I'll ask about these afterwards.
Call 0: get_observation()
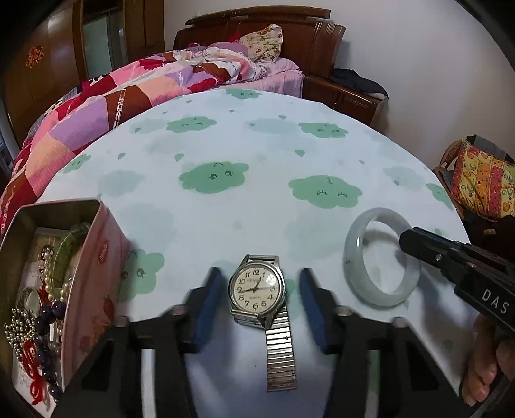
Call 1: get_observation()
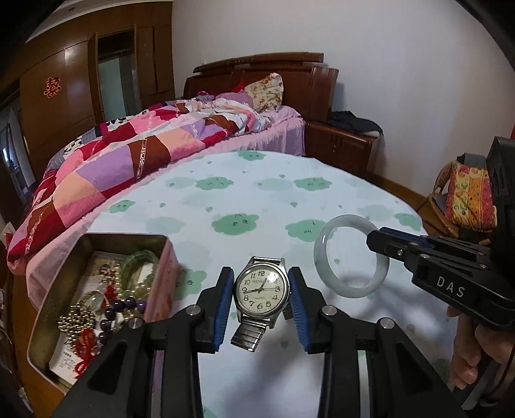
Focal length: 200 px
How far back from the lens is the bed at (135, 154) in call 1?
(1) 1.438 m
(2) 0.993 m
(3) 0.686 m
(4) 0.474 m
3
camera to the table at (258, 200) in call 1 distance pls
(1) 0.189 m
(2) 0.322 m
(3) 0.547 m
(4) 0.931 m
2
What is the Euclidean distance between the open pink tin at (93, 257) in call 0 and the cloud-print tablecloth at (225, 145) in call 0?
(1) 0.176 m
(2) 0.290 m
1
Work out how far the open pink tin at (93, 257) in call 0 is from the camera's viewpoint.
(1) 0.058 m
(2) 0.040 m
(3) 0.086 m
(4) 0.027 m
3
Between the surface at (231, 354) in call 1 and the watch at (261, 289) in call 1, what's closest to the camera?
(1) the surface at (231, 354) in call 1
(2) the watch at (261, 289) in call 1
2
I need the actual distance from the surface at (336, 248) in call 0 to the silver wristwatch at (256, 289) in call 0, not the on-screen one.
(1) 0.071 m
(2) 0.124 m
1
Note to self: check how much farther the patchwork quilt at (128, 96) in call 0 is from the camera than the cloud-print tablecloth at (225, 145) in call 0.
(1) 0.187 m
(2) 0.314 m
2
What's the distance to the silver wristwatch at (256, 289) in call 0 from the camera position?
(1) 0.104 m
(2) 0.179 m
1
